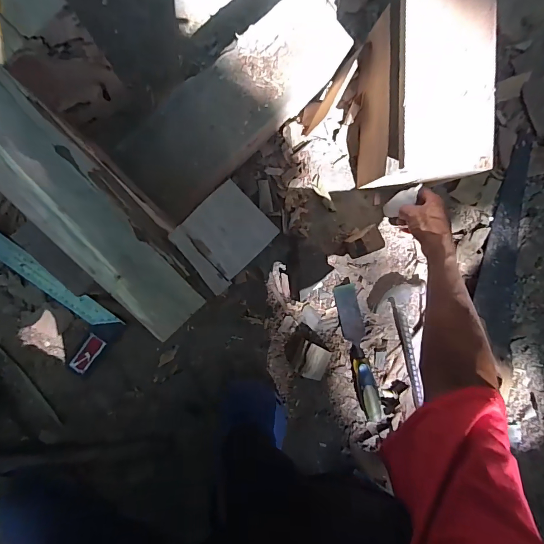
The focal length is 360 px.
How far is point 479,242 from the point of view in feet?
2.13

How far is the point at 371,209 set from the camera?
0.64 metres

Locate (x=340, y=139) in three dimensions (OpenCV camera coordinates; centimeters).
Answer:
(11.7, -22.5, 60.6)

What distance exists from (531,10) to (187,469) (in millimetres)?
995

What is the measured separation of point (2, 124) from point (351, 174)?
0.50 metres

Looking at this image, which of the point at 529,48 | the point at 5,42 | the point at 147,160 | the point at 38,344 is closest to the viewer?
the point at 5,42

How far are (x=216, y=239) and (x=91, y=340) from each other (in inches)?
15.29

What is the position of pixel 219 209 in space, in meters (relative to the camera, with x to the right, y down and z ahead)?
(-0.043, -0.051, 0.288)

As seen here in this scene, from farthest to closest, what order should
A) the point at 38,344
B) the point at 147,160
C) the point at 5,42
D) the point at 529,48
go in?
the point at 529,48
the point at 38,344
the point at 147,160
the point at 5,42

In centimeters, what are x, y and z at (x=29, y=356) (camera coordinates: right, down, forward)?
(-38.9, 13.5, 57.2)

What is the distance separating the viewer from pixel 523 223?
0.67 m

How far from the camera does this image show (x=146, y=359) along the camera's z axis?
59.0 cm

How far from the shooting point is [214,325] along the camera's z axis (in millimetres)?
596

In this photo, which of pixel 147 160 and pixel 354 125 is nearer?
pixel 147 160

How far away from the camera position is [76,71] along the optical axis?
330 millimetres

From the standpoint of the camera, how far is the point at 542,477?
68.6 centimetres

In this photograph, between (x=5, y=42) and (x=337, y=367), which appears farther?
(x=337, y=367)

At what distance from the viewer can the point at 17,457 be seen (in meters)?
0.58

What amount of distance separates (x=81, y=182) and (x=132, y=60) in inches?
16.33

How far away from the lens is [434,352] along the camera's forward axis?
0.41m

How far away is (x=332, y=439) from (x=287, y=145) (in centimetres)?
51.4

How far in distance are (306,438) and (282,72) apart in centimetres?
57.5
